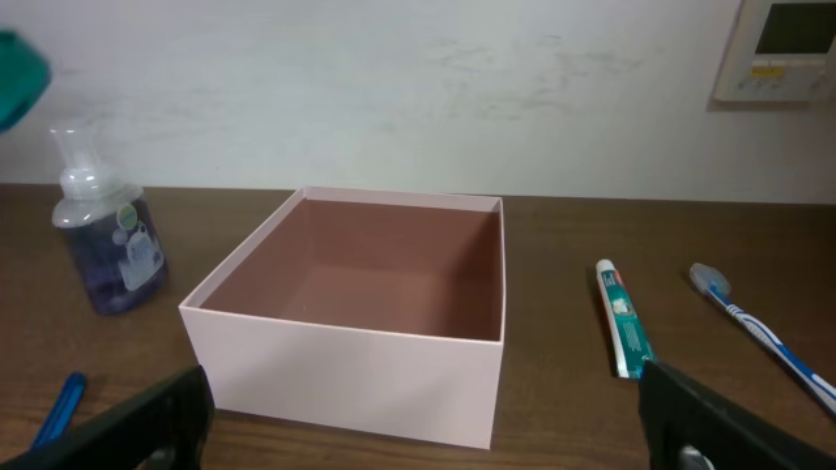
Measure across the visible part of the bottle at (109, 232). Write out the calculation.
Actual size ≈ 16.7 cm
Endpoints: (59, 126), (142, 301)
Size in pixels = √((142 - 59)² + (301 - 126)²) = 194 px
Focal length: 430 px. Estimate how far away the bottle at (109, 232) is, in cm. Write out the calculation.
Depth = focal length × actual size / size in pixels = 430 × 16.7 / 194 = 37.0 cm
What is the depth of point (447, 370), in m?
0.230
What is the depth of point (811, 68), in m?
0.493
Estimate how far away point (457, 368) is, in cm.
22.8
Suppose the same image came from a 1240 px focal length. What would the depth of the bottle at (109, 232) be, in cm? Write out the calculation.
Depth = focal length × actual size / size in pixels = 1240 × 16.7 / 194 = 106.7 cm
